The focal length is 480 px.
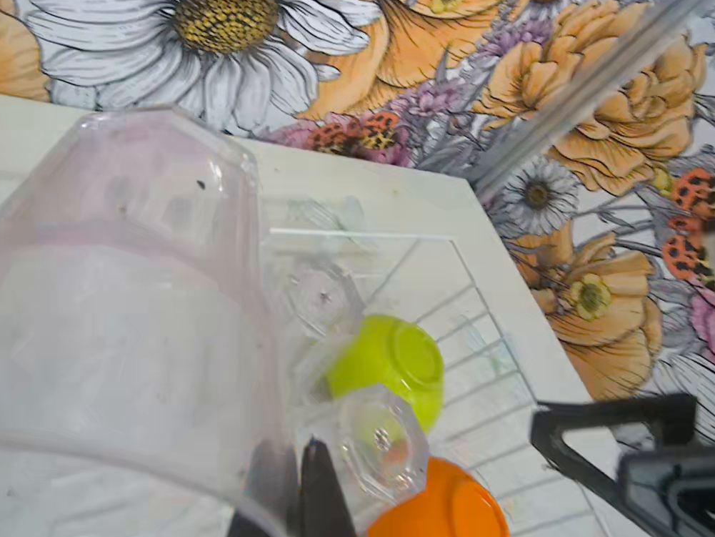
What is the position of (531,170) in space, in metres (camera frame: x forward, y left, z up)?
(0.856, -0.288, 0.162)

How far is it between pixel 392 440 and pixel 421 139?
0.517 m

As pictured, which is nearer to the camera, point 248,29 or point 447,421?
point 248,29

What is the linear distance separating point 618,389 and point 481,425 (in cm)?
32.2

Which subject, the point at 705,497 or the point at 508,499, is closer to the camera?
the point at 705,497

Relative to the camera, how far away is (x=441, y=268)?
0.671 meters

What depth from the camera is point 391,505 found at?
0.310m

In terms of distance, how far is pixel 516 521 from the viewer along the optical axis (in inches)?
20.68

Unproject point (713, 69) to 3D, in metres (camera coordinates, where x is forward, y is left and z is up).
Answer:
(0.671, -0.459, 0.249)

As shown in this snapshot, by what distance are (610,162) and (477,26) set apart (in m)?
0.316

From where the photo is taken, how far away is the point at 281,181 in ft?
1.853

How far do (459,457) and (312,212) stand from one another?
283 millimetres

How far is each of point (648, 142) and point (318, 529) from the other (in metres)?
0.800

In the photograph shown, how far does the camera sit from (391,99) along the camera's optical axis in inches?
25.04

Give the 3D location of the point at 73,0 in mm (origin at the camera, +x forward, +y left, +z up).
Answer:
(365, 248, 218)

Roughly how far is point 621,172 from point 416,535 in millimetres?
605

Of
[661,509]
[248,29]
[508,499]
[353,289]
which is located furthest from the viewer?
[508,499]

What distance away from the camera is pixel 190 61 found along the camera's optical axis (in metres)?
0.464

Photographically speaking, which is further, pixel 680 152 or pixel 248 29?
pixel 680 152

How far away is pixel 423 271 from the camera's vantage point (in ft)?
2.112

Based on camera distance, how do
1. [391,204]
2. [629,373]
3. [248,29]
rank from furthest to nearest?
[629,373] > [391,204] > [248,29]

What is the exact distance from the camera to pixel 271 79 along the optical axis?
0.528 meters

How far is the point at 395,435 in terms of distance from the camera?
1.081 ft
